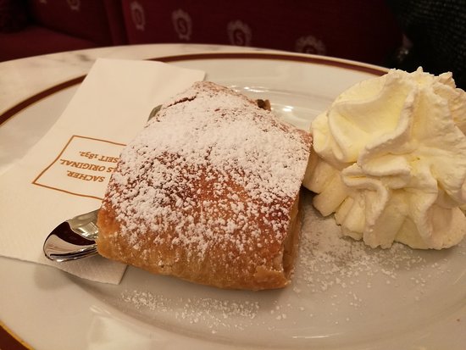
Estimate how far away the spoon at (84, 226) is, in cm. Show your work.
Opposite edges: (161, 106), (43, 249)
Real size parallel to the image plane ≈ 8.7 cm
Apparent size = √((161 − 43)² + (249 − 106)²) = 185 px
Focal length ≈ 380 px
Depth = focal length × real size ÷ apparent size = 380 × 8.7 ÷ 185 = 17.9 cm
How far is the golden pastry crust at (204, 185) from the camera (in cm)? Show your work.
Opposite edges: (108, 182), (299, 228)
Real size parallel to the image plane ≈ 9.2 cm
Apparent size = √((299 − 108)² + (228 − 182)²) = 196 px
Depth = focal length × real size ÷ apparent size = 380 × 9.2 ÷ 196 = 17.8 cm
